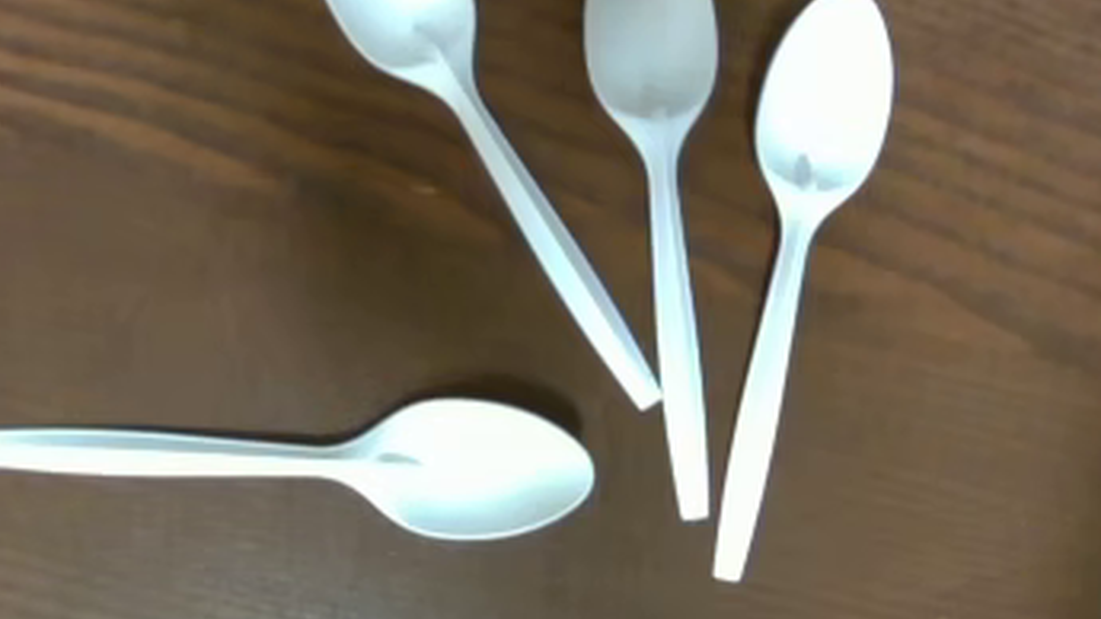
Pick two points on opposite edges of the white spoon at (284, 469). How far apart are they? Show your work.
Real span ≈ 15.2 cm
Edge pixels: (27, 469), (591, 469)
Span in pixels = 591 - 27 = 564 px
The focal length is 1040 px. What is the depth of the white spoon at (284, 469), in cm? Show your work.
Depth = focal length * real span / span in pixels = 1040 * 15.2 / 564 = 28.0 cm
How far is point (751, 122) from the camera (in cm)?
30.0
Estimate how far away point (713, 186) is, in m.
0.30
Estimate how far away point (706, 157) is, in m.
0.30
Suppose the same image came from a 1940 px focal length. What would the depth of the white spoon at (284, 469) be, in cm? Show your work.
Depth = focal length * real span / span in pixels = 1940 * 15.2 / 564 = 52.3 cm
